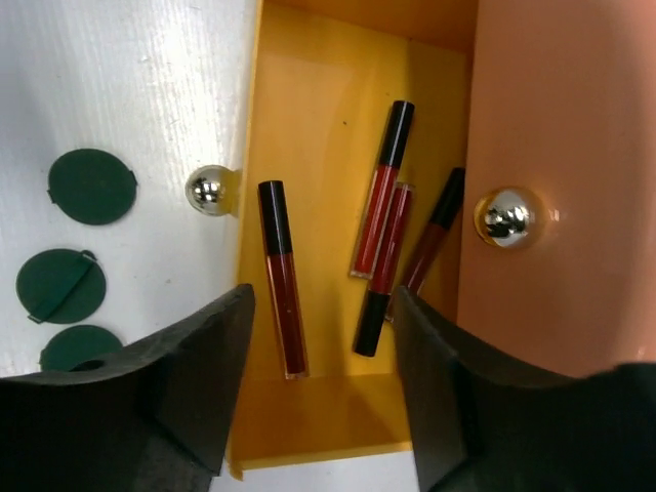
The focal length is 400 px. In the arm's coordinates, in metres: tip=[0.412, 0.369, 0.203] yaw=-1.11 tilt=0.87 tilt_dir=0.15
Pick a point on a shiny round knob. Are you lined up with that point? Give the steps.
Shiny round knob: at (508, 212)
Spot straight below the gripper: (284, 272)
Offset right in the picture ≈ 0.055 m
Offset up in the picture ≈ 0.030 m
Picture right, in the arm's axes = (cos(yaw), sin(yaw)) = (cos(-1.11), sin(-1.11)) = (0.445, -0.896)
Picture up, in the arm's axes = (-sin(yaw), cos(yaw)) = (0.896, 0.445)
Move = offset right × picture right + offset up × picture up = 0.055 × (0.445, -0.896) + 0.030 × (0.896, 0.445) = (0.051, -0.036) m
Target = tip + move = (0.412, 0.369) + (0.051, -0.036) = (0.463, 0.333) m
Length of the move = √(0.051² + (-0.036)²) = 0.062 m
Lined up (within 0.02 m)? 0.062 ≥ 0.02, so no
